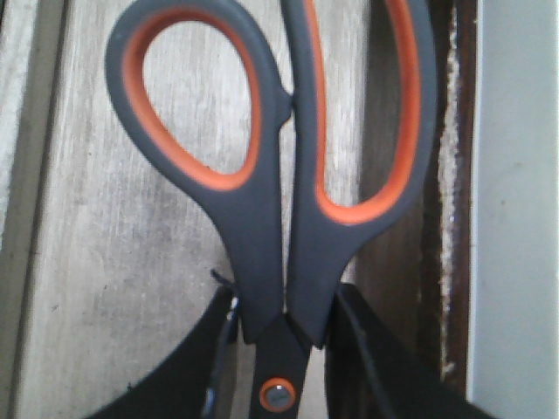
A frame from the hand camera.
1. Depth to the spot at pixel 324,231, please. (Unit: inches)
Around 4.0 in.
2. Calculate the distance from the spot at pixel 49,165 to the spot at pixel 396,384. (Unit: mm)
Looks like 161 mm.
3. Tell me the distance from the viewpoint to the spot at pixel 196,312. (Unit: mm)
183 mm.
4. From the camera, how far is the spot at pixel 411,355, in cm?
Depth: 8.2 cm.
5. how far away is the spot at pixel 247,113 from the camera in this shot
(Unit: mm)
The depth is 205 mm.
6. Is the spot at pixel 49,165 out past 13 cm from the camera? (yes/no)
yes
